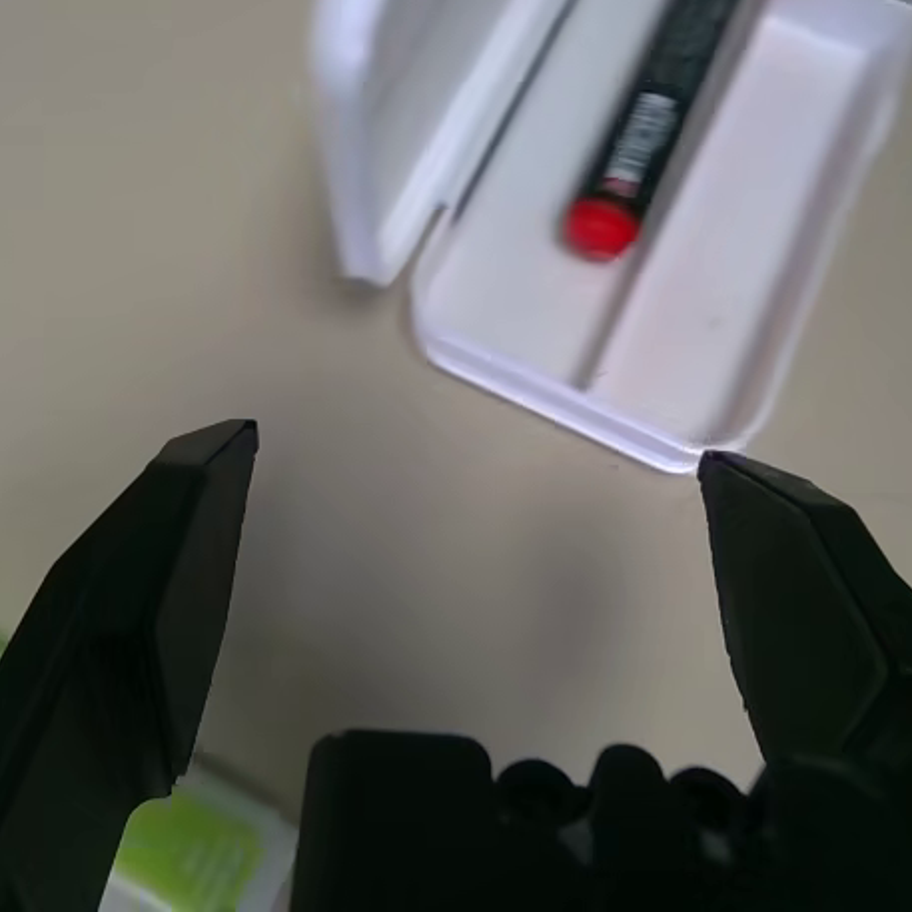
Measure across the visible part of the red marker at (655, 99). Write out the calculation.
True span ≈ 1.5 cm
Opposite edges: (631, 87), (687, 115)
Span in the image = √((687 - 631)² + (115 - 87)²) = 63 px
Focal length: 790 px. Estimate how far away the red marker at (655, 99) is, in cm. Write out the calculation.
Distance from the camera = focal length × true span / span in the image = 790 × 1.5 / 63 = 18.8 cm
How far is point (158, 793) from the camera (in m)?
0.09
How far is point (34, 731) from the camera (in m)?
0.07
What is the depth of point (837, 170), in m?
0.20
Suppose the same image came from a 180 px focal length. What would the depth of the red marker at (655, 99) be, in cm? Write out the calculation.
Distance from the camera = focal length × true span / span in the image = 180 × 1.5 / 63 = 4.3 cm
